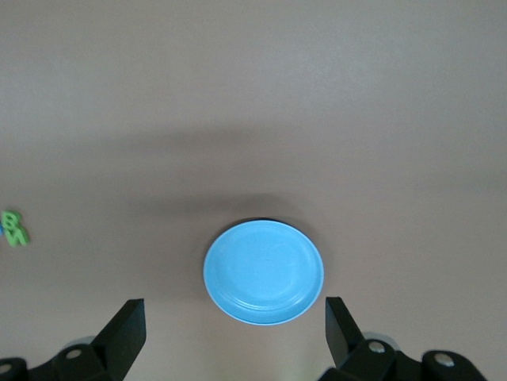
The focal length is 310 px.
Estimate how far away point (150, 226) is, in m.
0.516
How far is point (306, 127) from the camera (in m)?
0.460
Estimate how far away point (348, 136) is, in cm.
46.2
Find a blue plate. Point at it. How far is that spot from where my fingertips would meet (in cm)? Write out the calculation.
Where the fingertips would meet: at (235, 303), depth: about 16.4 cm
Blue plate: at (263, 274), depth: about 53.1 cm
Ahead = object depth - fingertip depth = 53.1 - 16.4 = 36.7 cm
Right of the fingertips: about 2.5 cm
Down from the fingertips: about 8.3 cm
Total distance = sqrt(ahead^2 + right^2 + down^2) = sqrt(36.7^2 + 2.5^2 + 8.3^2) = 37.7 cm
